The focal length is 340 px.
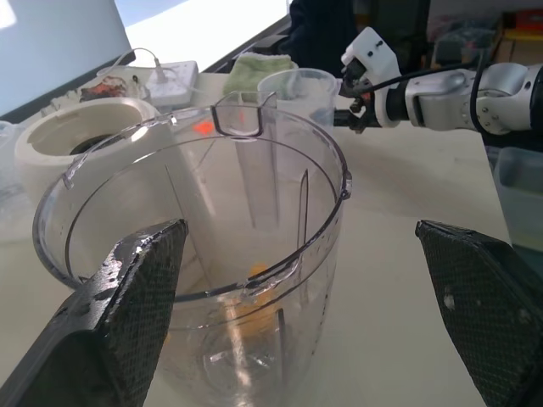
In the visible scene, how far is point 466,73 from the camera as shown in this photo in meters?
0.344

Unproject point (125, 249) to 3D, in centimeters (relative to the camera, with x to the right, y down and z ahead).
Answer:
(-3.2, 1.0, 7.5)

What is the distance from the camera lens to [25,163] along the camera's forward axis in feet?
0.740

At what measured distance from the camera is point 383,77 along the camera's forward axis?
15.28 inches

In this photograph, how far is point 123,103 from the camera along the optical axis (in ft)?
0.913

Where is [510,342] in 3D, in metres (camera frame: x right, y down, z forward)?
(0.045, 0.026, 0.062)

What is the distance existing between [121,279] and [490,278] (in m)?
0.073

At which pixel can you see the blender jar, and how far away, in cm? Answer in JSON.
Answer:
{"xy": [203, 280], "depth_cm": 29.8}

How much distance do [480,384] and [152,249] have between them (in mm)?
77

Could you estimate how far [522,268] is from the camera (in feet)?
0.215

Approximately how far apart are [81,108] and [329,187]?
23.0cm

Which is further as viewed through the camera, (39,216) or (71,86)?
(71,86)

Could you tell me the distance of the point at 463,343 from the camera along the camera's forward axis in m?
0.078

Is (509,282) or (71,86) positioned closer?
(509,282)

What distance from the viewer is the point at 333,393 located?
0.787 ft

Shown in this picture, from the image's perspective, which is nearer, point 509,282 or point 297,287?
point 509,282

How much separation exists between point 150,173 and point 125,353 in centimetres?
15.1

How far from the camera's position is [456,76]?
34.7cm
